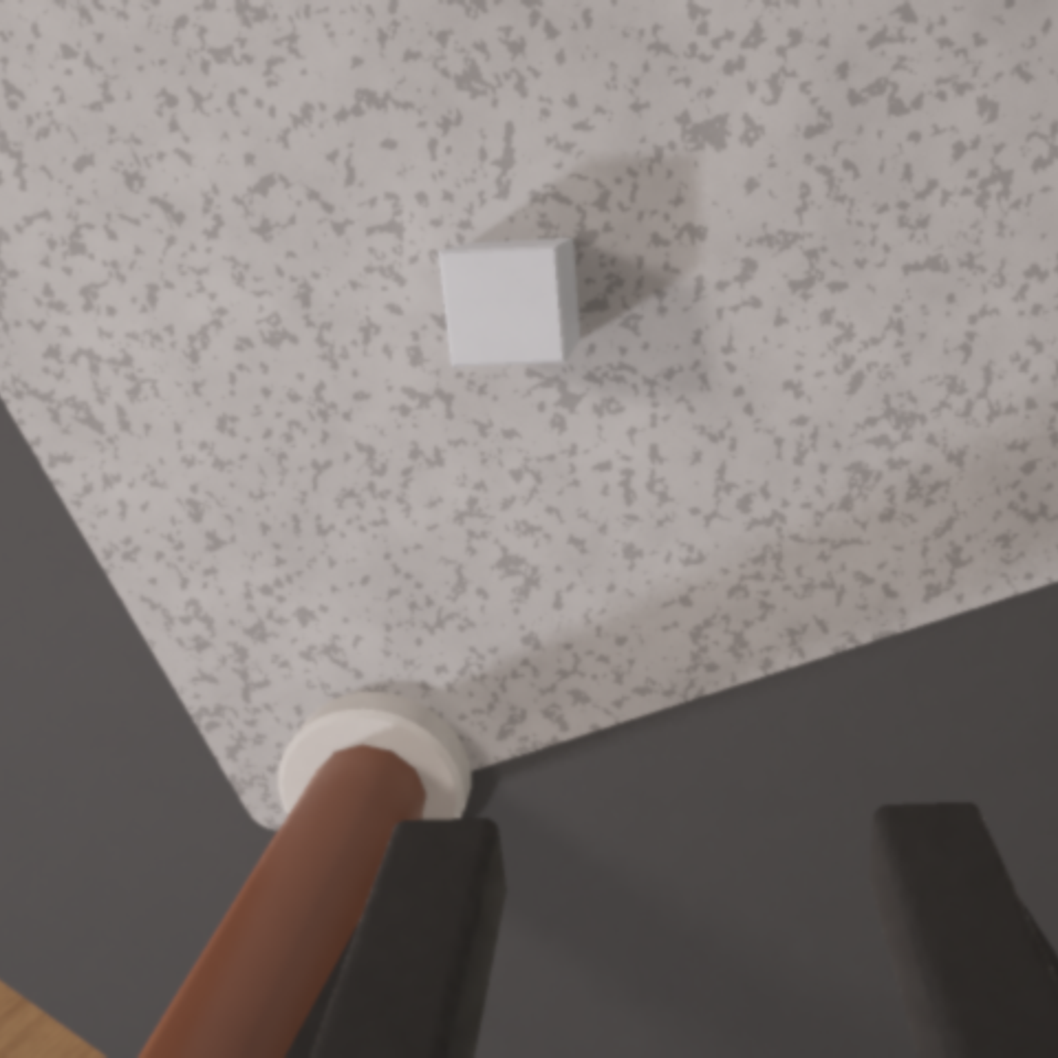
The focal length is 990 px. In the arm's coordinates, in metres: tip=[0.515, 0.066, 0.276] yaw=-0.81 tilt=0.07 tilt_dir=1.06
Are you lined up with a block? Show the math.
Block: at (510, 300)
Spot straight below the gripper: (684, 326)
Gap right in the picture: about -0.063 m
Gap up in the picture: about 0.020 m
Picture right, in the arm's axes = (cos(yaw), sin(yaw)) = (cos(-0.81), sin(-0.81)) = (0.689, -0.724)
Picture up, in the arm's axes = (-sin(yaw), cos(yaw)) = (0.724, 0.689)
Move = gap right * picture right + gap up * picture up = -0.063 * (0.689, -0.724) + 0.020 * (0.724, 0.689) = (-0.029, 0.059) m
Target = tip + move = (0.515, 0.066) + (-0.029, 0.059) = (0.486, 0.125) m
Distance to move = sqrt((-0.029)^2 + 0.059^2) = 0.066 m
Lined up (within 0.02 m)? 0.066 >= 0.02, so no
